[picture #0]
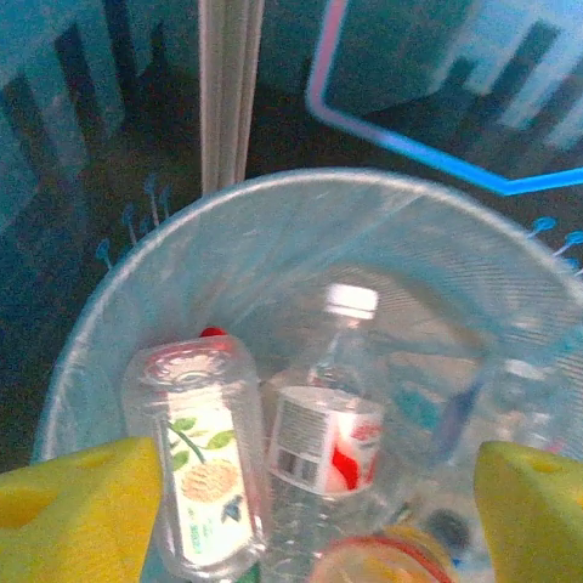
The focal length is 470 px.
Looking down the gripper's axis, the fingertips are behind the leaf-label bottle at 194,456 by 7.1 centimetres.
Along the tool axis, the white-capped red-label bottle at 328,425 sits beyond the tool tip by 13.5 centimetres.
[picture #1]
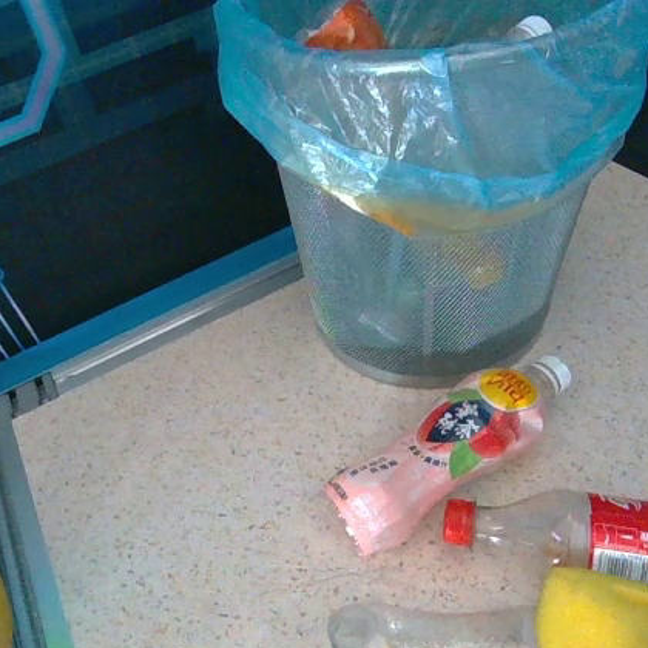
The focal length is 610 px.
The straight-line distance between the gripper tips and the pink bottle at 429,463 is 32.9 centimetres.
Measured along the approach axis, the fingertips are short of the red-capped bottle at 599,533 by 20.6 centimetres.
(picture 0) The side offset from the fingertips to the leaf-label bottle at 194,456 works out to 4.9 centimetres to the left.
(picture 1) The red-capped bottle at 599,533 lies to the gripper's right.
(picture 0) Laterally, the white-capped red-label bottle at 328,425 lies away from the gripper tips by 0.7 centimetres to the right.
